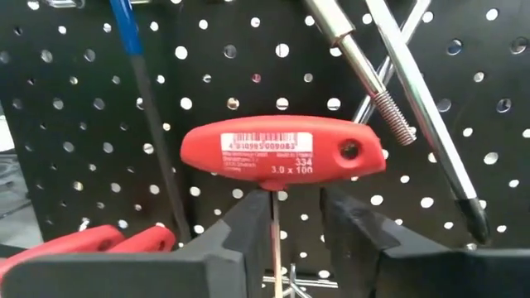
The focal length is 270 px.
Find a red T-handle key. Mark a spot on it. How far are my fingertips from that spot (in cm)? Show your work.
Where the fingertips would meet: at (296, 195), depth ≈ 10.9 cm
Red T-handle key: at (281, 156), depth ≈ 9.1 cm
Ahead = object depth - fingertip depth = 9.1 - 10.9 = -1.8 cm
Right of the fingertips ≈ -0.7 cm
Down from the fingertips ≈ -1.6 cm
Distance = sqrt(ahead^2 + right^2 + down^2) = sqrt((-1.8)^2 + (-0.7)^2 + (-1.6)^2) = 2.5 cm
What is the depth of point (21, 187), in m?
2.477
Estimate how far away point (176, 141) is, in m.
0.147
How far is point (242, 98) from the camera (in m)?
0.135
